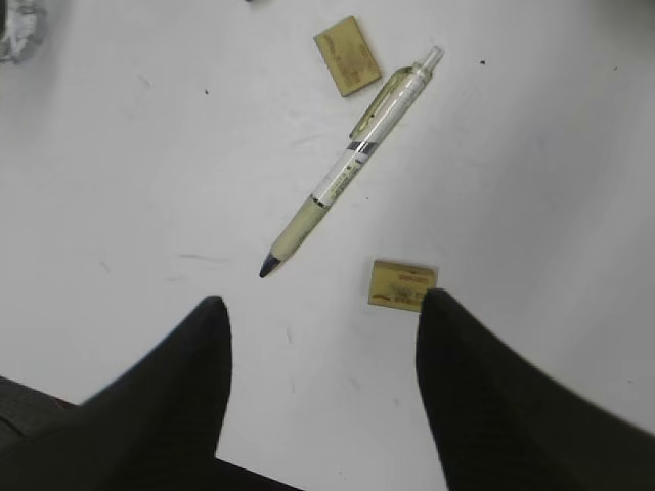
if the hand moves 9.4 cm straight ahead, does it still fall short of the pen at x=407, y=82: Yes.
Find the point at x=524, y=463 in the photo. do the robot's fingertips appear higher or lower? The robot's fingertips are higher in the photo.
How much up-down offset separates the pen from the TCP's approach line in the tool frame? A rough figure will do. 4 cm up in the wrist view.
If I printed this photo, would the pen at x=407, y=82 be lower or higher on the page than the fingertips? In the photo, the pen at x=407, y=82 appears higher than the fingertips.
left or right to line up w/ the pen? Looks like right.
